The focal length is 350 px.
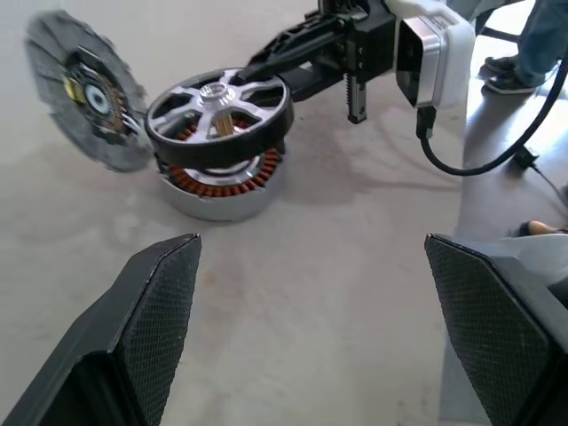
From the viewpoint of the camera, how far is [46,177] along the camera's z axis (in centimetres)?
25.2

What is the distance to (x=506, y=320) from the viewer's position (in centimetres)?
6.8

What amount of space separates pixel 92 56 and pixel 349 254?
204 millimetres

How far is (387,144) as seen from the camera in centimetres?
30.5

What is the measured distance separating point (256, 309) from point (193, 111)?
12.2 cm

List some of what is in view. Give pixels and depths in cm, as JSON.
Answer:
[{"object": "housing", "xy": [214, 190], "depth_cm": 22.9}]

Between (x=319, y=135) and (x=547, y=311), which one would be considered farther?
(x=319, y=135)

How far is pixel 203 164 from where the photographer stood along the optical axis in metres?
0.184

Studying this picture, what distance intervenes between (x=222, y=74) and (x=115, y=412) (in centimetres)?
19.8

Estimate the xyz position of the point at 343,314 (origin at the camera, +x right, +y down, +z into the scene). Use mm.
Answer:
(35, 62, 214)

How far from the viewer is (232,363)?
0.631 ft

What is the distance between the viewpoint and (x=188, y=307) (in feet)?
0.301

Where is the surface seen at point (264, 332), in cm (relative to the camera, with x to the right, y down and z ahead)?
(-1.3, 6.9, 20.4)

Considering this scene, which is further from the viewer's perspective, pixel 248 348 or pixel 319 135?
pixel 319 135

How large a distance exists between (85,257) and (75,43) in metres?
0.128

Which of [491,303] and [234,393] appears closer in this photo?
[491,303]

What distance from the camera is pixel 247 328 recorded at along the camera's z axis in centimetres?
20.4

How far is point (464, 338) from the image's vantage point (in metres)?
0.083
